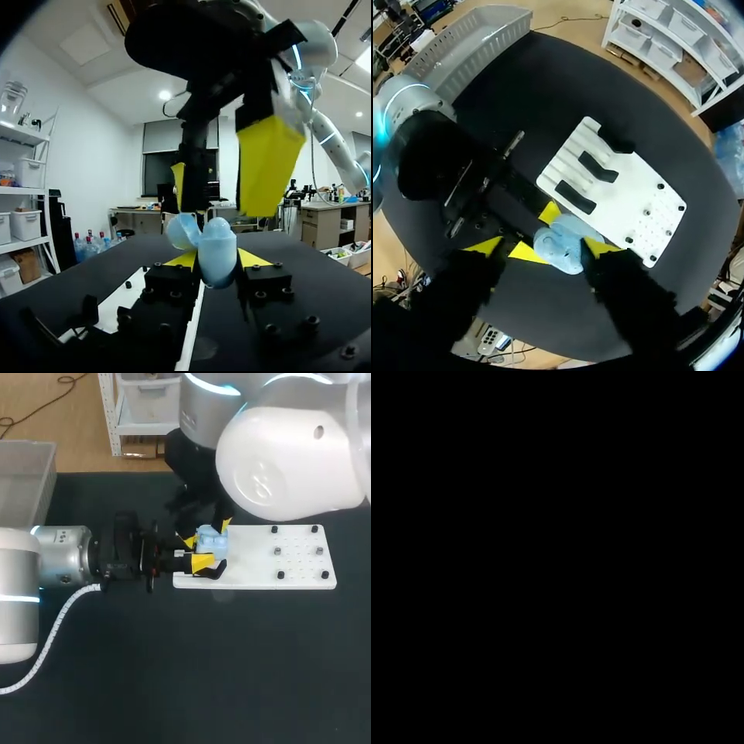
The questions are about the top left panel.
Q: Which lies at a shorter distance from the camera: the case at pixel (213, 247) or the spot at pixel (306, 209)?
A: The case at pixel (213, 247).
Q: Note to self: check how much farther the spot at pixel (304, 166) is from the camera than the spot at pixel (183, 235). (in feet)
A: 7.5 ft.
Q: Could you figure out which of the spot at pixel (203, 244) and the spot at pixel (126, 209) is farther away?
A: The spot at pixel (126, 209).
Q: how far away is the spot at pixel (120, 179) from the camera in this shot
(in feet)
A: 9.7 ft.
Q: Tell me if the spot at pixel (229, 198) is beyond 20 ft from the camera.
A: No.
